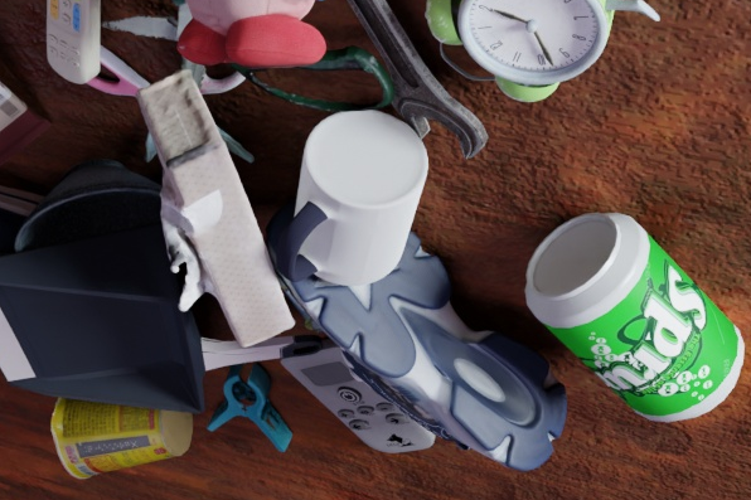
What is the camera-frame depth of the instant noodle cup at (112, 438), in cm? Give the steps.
Edges: (50, 429), (189, 446)
True size across the view ≈ 13.9 cm
Size in the image = √((189 − 50)² + (446 − 429)²) = 140 px
Focal length ≈ 1160 px
Distance from the camera = focal length × true size ÷ size in the image = 1160 × 13.9 ÷ 140 = 115.2 cm
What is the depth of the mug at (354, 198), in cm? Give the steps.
Edges: (358, 110), (358, 286)
True size across the view ≈ 11.6 cm
Size in the image = 286 − 110 = 176 px
Distance from the camera = focal length × true size ÷ size in the image = 1160 × 11.6 ÷ 176 = 76.5 cm
